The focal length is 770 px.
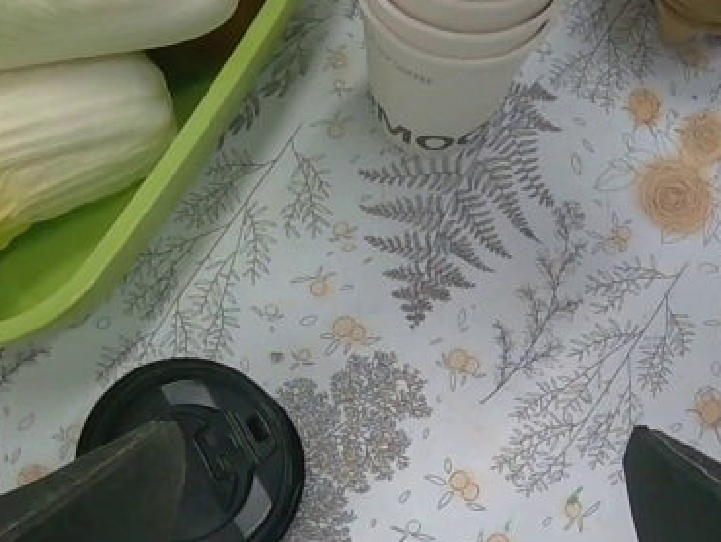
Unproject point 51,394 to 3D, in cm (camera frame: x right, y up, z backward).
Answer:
(-15.0, -6.0, -37.6)

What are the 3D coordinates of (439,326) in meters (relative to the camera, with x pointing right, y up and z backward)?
(0.041, -0.029, -0.391)

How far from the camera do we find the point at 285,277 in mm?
397

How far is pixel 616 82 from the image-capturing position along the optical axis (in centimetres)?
43.8

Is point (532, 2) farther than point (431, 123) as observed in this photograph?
No

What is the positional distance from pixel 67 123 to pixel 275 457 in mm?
165

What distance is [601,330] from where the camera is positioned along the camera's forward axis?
0.392 metres

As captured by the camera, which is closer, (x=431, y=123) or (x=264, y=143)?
(x=431, y=123)

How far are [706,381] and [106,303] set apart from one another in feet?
1.019

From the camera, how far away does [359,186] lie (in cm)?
41.4

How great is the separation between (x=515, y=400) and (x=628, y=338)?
7.0 centimetres

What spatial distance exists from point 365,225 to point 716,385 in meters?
0.202

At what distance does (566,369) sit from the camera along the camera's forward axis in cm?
38.5

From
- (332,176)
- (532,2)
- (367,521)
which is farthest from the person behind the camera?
(332,176)

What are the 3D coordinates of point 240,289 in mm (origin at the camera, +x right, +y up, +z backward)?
(-60, -10, -395)

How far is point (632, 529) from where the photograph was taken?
361mm

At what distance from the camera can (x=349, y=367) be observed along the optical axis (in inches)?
15.09

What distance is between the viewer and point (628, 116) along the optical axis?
0.431 metres

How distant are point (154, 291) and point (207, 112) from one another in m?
0.105

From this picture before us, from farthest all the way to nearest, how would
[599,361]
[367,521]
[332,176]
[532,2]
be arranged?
[332,176] > [599,361] > [367,521] > [532,2]

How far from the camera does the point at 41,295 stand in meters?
0.388

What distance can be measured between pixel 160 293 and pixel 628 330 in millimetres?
242

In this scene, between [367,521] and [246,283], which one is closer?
[367,521]
